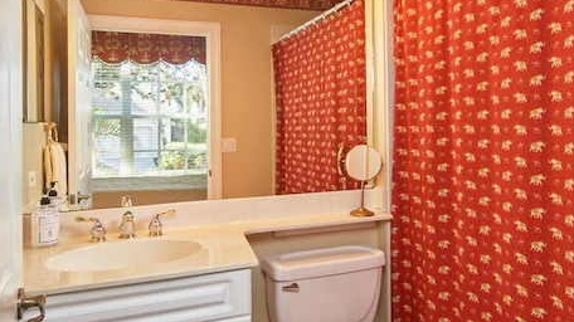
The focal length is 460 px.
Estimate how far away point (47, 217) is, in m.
1.53
